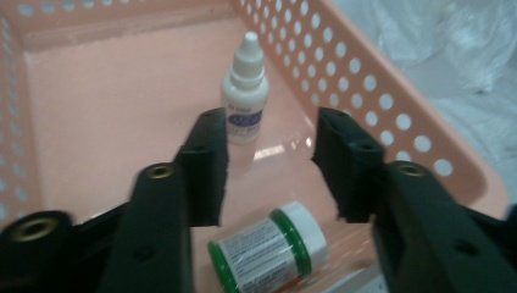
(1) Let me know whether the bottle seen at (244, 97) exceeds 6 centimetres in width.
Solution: No
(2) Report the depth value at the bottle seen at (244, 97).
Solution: About 6.2 inches
